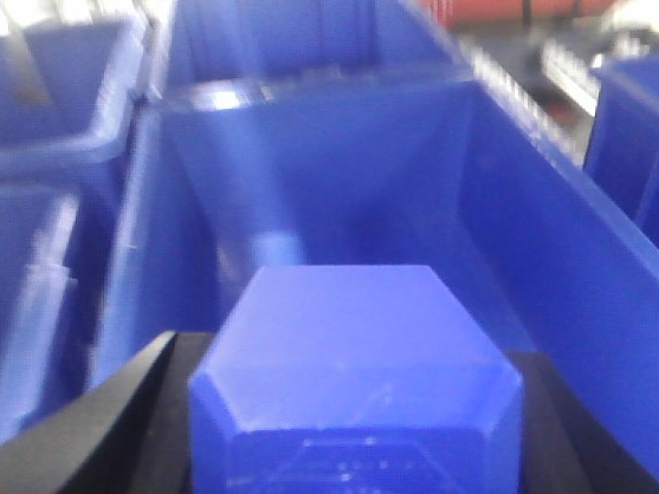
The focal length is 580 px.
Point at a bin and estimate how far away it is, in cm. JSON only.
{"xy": [208, 40], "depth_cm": 97.8}
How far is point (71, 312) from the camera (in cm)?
39.2
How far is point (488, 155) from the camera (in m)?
0.593
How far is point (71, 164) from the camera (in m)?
0.474
